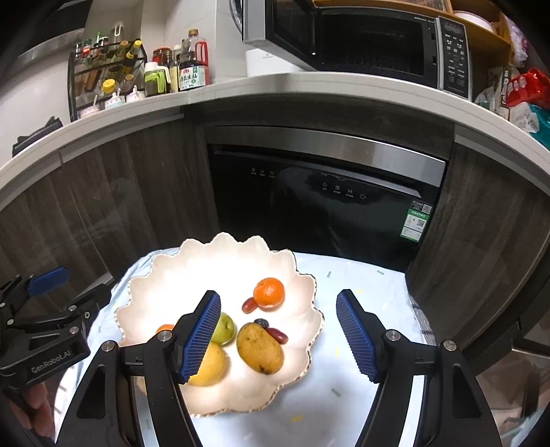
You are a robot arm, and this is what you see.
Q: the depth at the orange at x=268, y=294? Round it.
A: 11in from the camera.
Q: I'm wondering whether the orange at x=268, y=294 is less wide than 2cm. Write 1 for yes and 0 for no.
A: 0
